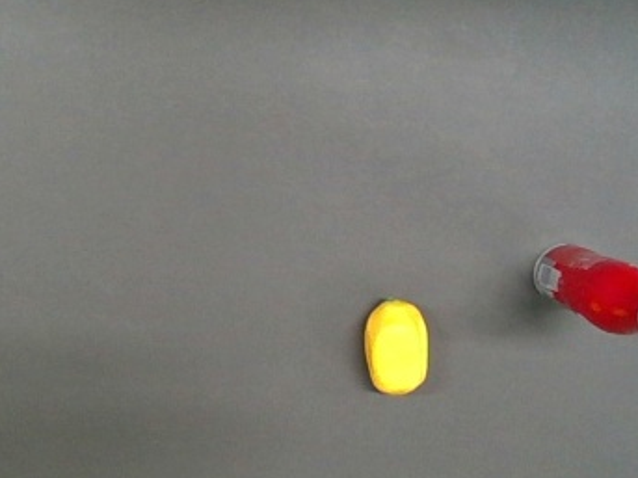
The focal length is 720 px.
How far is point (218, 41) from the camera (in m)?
0.581
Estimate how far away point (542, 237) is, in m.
0.606
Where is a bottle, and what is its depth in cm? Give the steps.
Pixel: (607, 291)
Edges: (600, 328), (631, 265)
Apparent size = sqrt((631 - 600)**2 + (328 - 265)**2) = 70 px
True size ~ 5.0 cm
Distance = focal length * true size / apparent size = 720 * 5.0 / 70 = 51.4 cm
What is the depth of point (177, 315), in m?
0.615
